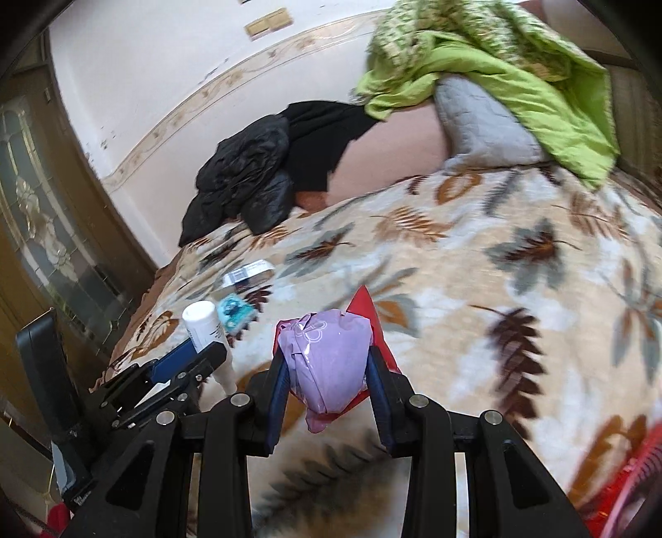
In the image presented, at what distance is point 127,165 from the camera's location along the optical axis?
2.783 ft

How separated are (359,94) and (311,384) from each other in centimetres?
78.4

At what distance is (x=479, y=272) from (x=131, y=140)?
4.551ft

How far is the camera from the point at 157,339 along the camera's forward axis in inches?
18.05

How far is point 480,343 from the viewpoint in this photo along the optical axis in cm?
20.7

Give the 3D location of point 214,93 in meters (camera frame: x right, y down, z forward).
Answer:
(-0.437, -0.751, 0.708)

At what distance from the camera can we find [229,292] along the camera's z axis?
1.418ft

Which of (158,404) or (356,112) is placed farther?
(356,112)

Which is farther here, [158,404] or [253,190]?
[253,190]

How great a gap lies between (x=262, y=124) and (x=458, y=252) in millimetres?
666

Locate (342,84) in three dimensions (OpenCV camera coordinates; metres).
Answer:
(0.058, -0.731, 0.708)

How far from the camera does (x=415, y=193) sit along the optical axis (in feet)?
1.676

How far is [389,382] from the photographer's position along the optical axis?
0.283ft

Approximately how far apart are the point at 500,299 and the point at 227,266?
0.568 m

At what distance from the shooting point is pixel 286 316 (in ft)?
1.203

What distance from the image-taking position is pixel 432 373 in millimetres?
209

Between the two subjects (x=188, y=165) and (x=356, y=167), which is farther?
(x=188, y=165)
